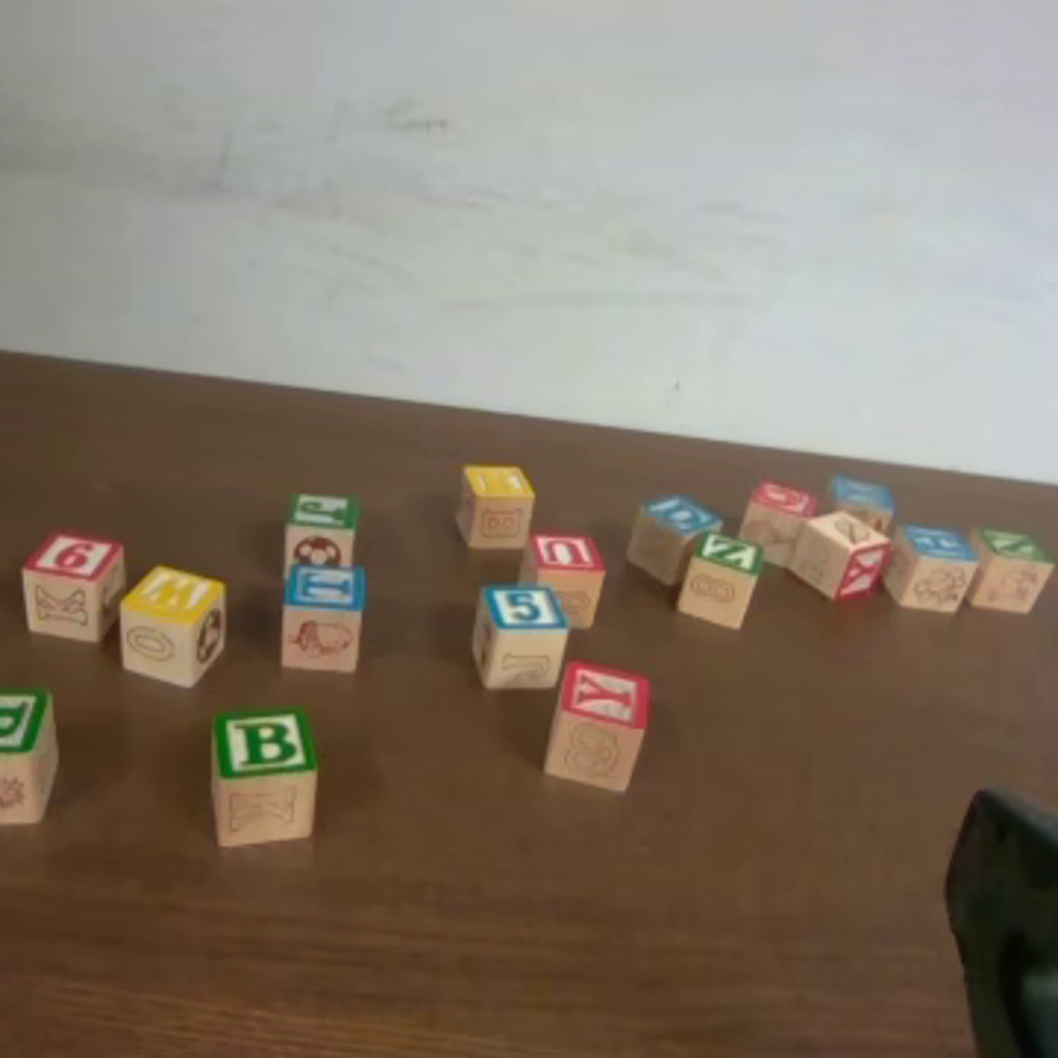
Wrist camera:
Would the blue-lettered cube at [324, 592] go between two walls 5.3cm apart? Write 1 for yes and 0 for no.

1

How far is the blue-lettered cube at [324, 592] from where the picture was taken? Answer in a sentence.

In camera coordinates, the blue-lettered cube at [324, 592] has a depth of 37.1cm.

